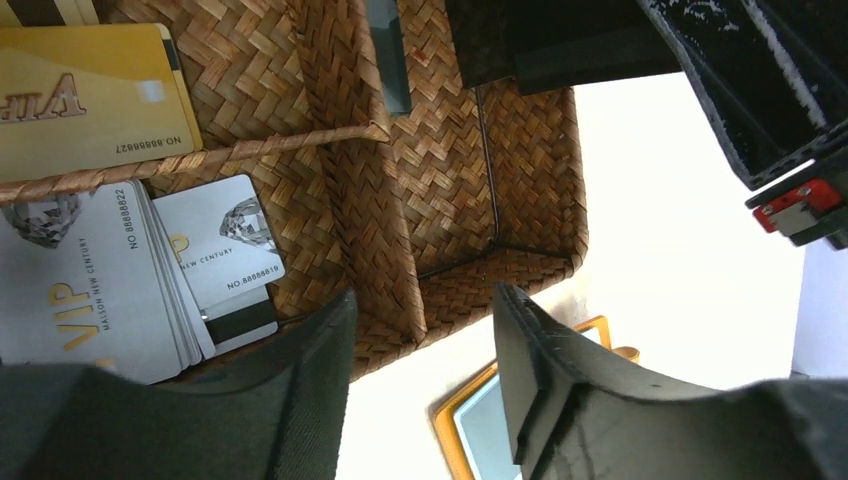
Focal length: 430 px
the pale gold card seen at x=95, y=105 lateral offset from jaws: left by 14 centimetres
